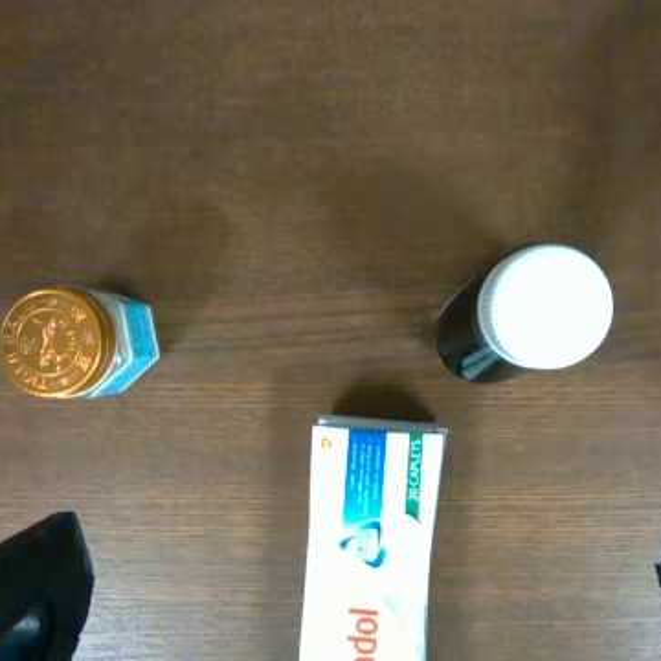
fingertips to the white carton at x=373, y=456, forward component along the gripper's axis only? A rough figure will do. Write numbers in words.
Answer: one hundred eight millimetres
